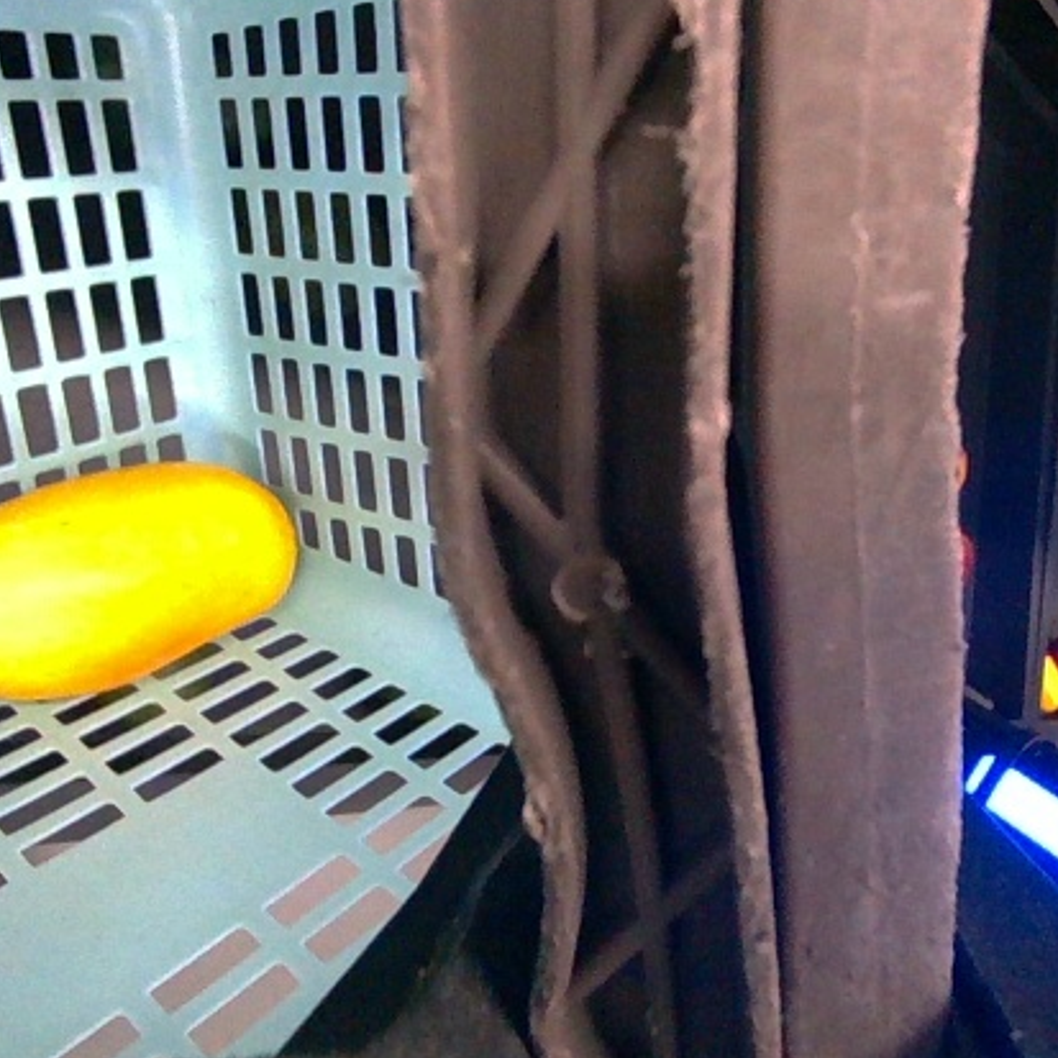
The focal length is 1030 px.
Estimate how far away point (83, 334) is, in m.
0.314
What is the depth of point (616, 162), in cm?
7.1
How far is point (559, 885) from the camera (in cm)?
7.3
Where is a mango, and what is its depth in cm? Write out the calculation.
Pixel: (96, 577)
Opposite edges: (76, 477), (127, 683)
Size in the image = sqrt((127 - 76)^2 + (683 - 477)^2) = 212 px
Real size ≈ 6.2 cm
Depth = focal length * real size / size in the image = 1030 * 6.2 / 212 = 30.1 cm
